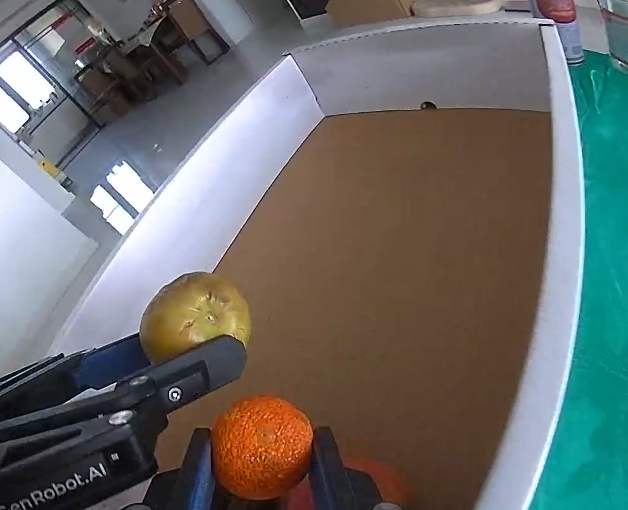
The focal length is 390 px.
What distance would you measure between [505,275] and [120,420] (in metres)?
0.235

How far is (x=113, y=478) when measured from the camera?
0.075 metres

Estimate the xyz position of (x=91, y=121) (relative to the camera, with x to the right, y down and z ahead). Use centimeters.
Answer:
(-281.2, -193.1, 437.0)

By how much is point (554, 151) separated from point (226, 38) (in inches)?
174.82

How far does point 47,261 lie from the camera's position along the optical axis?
5.743 ft

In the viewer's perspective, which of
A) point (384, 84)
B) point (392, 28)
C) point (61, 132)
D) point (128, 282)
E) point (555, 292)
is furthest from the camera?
point (61, 132)

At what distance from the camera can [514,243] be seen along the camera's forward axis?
0.250m

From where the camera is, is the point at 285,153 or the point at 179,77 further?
the point at 179,77

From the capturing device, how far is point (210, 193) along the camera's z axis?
1.161 feet

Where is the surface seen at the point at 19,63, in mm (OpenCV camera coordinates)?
(-3659, -2860, 3661)

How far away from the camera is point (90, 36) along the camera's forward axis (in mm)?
4016

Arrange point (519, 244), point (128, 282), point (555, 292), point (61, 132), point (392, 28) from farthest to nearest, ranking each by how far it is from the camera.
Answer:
point (61, 132)
point (392, 28)
point (128, 282)
point (519, 244)
point (555, 292)

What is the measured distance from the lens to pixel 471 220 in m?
0.279

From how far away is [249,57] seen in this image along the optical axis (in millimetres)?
3228

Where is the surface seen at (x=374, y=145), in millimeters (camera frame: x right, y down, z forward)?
(64, -115, 393)

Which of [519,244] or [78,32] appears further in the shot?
[78,32]

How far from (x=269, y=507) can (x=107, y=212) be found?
259.4 cm

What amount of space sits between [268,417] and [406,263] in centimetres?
19.5

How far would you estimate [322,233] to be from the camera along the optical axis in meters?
0.336

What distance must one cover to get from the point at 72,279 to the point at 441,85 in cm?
212.9

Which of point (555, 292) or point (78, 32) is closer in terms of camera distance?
point (555, 292)

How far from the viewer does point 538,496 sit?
0.149 meters

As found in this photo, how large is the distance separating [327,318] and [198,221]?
0.507 ft
